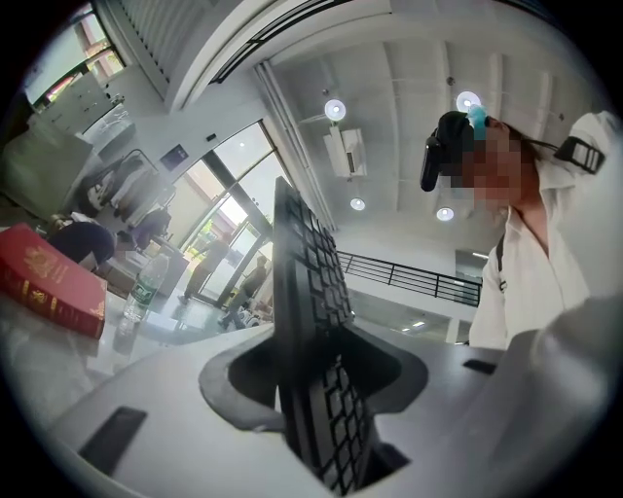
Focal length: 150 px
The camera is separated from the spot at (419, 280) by 13.4 feet.
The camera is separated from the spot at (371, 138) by 12.3 feet.
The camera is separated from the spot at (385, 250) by 16.7 feet.
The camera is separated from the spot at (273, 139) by 12.0 feet.
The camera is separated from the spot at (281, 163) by 14.0 feet.
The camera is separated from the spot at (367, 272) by 15.6 feet.
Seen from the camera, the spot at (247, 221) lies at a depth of 12.2 feet.
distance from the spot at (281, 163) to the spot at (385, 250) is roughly 15.3 feet
